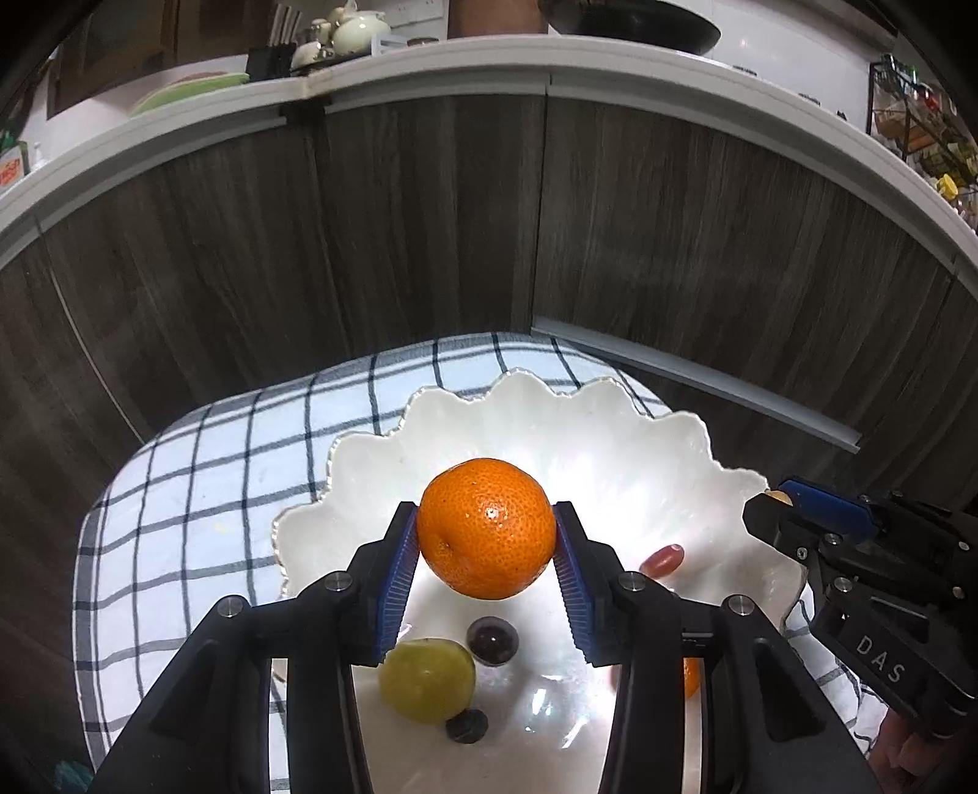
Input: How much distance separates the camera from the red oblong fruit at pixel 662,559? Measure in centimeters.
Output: Close to 20.0 cm.
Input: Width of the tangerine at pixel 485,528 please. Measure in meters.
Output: Maybe 0.040 m.
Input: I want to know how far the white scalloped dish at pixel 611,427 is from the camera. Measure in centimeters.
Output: Approximately 24.2 cm.
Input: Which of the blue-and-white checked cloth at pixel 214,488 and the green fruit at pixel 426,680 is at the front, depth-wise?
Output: The green fruit is nearer the lens.
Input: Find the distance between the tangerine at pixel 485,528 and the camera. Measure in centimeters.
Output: Approximately 9.5 cm.
